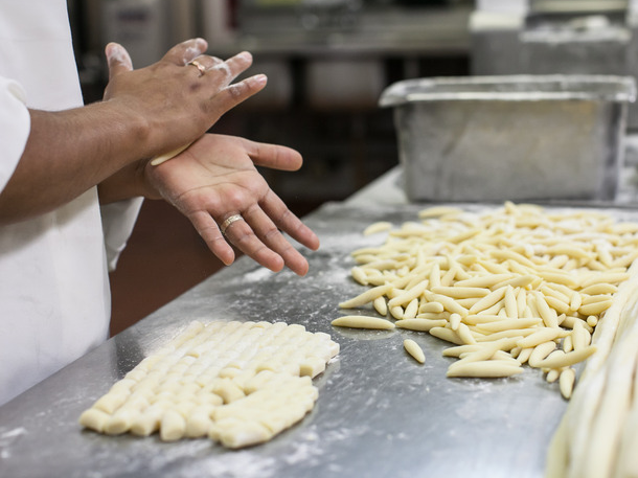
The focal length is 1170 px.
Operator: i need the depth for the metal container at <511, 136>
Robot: 145.7 centimeters
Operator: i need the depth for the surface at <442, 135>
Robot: 147.5 centimeters
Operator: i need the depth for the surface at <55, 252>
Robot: 100.4 centimeters
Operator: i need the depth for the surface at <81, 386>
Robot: 92.0 centimeters
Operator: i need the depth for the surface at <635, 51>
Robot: 195.1 centimeters
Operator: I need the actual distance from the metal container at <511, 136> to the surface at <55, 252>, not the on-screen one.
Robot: 63.8 centimeters
